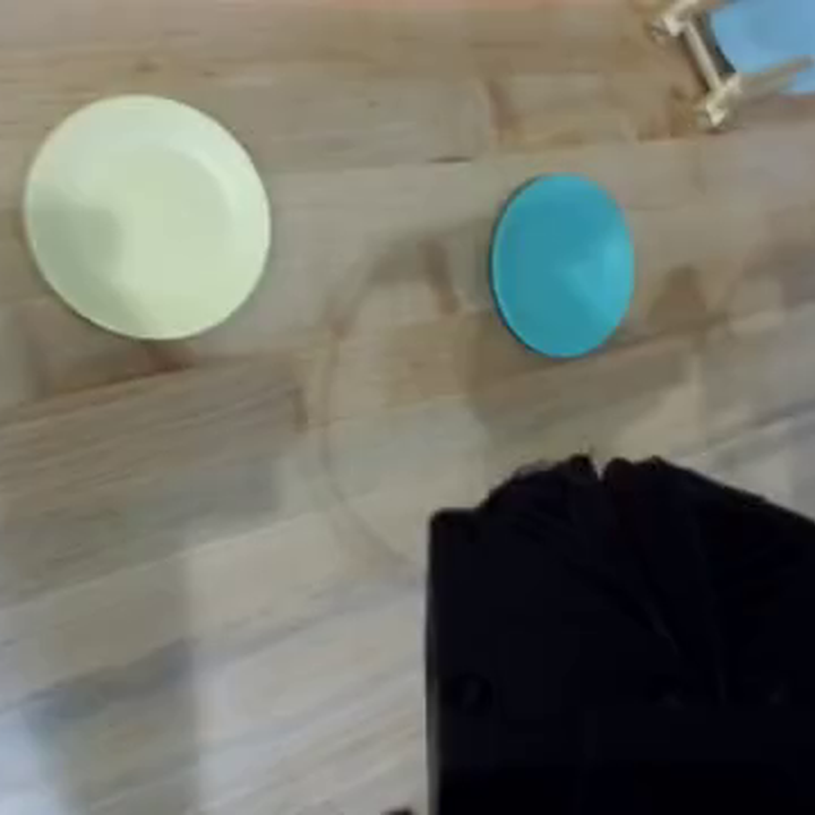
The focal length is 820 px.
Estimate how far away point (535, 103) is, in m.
0.511
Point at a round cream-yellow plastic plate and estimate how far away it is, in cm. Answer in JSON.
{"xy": [148, 204], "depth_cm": 39.8}
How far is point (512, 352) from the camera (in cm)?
51.8
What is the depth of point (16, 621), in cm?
38.7
